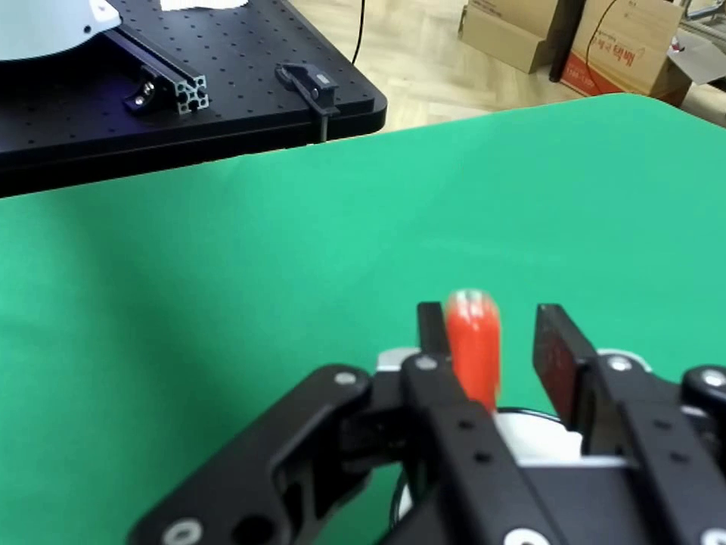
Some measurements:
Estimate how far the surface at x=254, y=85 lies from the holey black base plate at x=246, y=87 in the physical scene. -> That's roughly 0.3 in.
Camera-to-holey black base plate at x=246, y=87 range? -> The depth is 20.5 in.
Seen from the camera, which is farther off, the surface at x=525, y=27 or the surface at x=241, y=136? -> The surface at x=525, y=27 is farther.
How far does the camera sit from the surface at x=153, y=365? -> Its depth is about 12.7 in.
